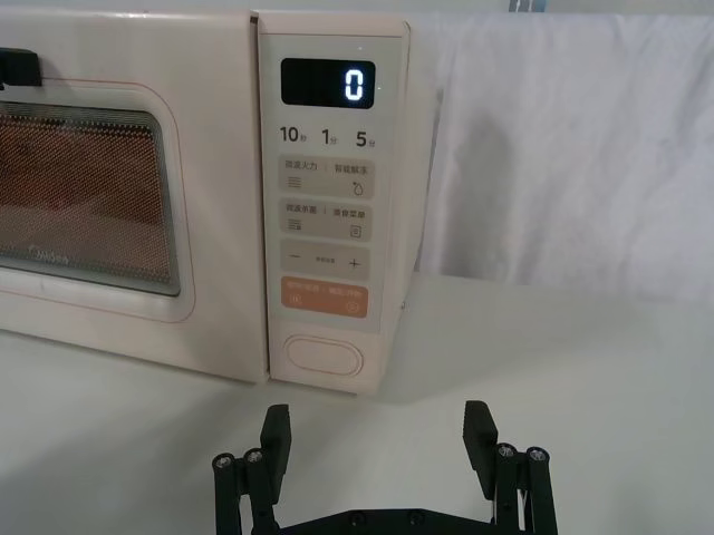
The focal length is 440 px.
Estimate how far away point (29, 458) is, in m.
0.266
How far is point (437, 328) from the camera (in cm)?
42.8
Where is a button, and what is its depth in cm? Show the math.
Location: (325, 357)
Endpoints: (285, 350), (362, 361)
Span in pixels = √((362 - 285)² + (361 - 350)²) = 78 px
Physical span ≈ 5.6 cm
Depth = focal length · physical span / span in pixels = 440 · 5.6 / 78 = 31.6 cm
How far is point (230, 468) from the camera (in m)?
0.145
